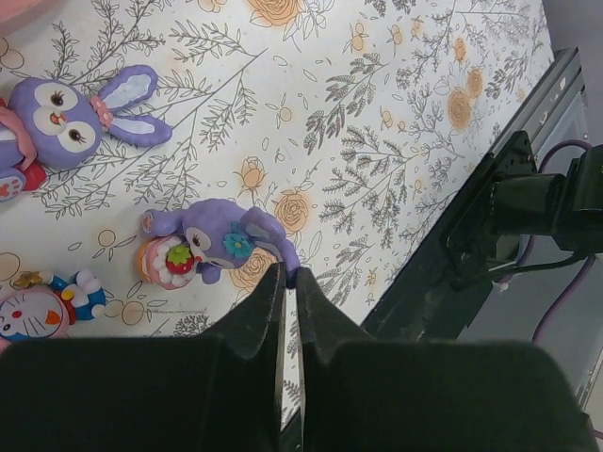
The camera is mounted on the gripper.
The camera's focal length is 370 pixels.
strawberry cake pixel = 170,265
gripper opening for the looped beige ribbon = Looped beige ribbon not found.
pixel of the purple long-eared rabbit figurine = 71,113
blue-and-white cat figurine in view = Yep.
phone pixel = Can't see any phone.
